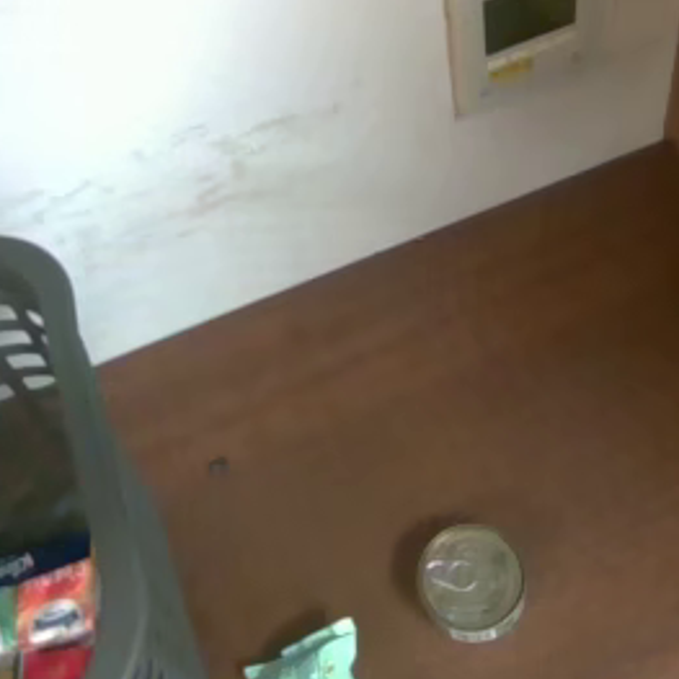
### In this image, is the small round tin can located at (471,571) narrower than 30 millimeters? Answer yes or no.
No.

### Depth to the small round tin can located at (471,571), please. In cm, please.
~58.4 centimeters.

